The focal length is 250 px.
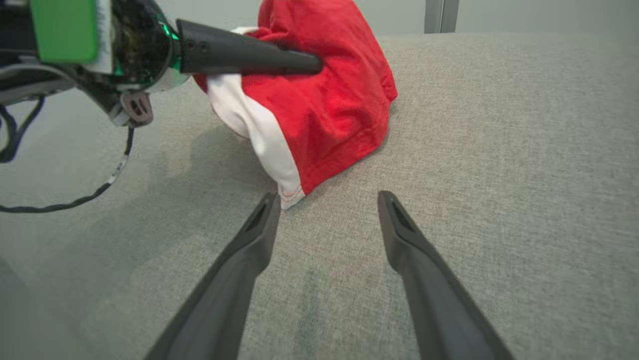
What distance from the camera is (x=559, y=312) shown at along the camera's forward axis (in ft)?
0.32

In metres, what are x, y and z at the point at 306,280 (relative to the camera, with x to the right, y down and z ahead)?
(-0.007, 0.055, 0.133)

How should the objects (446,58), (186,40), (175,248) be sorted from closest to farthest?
(186,40) < (175,248) < (446,58)

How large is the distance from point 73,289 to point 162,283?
77 mm

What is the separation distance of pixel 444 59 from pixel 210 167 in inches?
9.69

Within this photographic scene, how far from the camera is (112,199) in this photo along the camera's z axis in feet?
0.71

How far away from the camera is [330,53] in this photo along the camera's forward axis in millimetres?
163

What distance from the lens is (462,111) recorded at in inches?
7.30

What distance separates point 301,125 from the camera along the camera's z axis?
14.3 centimetres

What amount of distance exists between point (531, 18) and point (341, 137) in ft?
1.97

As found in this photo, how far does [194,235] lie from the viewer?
0.17 m

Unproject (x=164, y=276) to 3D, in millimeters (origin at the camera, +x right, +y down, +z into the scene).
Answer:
(-98, 63, 154)

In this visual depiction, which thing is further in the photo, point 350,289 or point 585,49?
point 585,49

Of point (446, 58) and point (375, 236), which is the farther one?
point (446, 58)

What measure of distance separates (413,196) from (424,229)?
2.2 centimetres

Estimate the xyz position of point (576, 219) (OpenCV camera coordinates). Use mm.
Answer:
(131, 21, 120)

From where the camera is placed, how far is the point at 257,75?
0.15m

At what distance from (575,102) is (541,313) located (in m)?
0.16

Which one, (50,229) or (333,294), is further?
(50,229)

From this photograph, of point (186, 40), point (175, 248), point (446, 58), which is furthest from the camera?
point (446, 58)

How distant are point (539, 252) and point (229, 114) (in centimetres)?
17.4

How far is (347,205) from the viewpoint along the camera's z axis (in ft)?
0.51

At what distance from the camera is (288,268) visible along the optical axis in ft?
0.46
